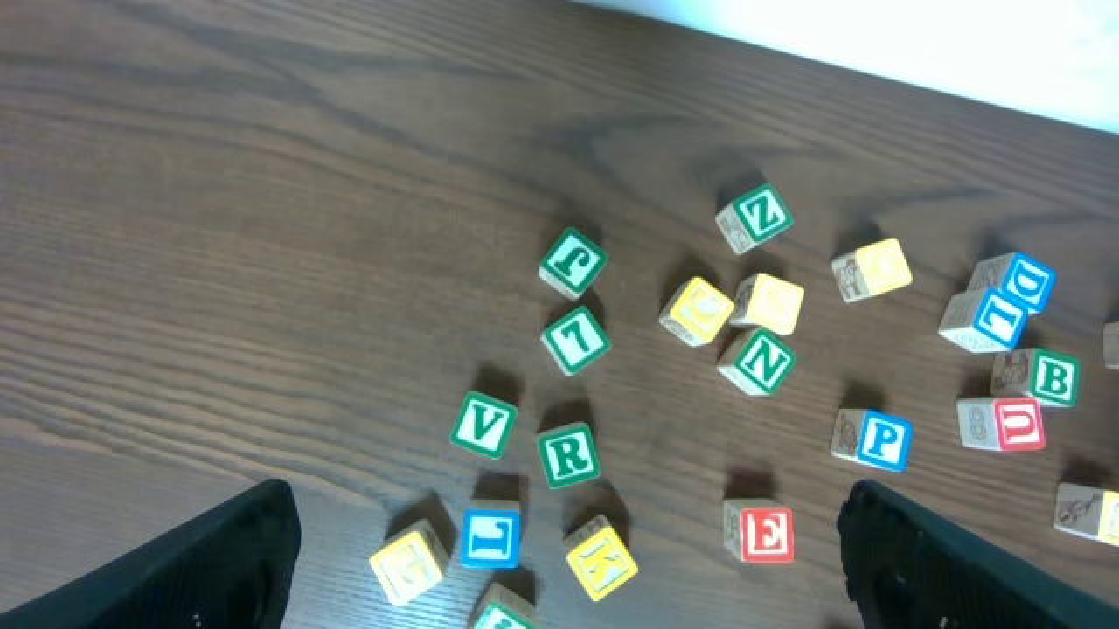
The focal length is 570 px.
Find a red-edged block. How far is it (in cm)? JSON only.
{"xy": [1016, 411], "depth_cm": 34.1}
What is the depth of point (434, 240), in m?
0.361
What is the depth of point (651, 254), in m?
0.371
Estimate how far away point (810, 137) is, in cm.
39.1
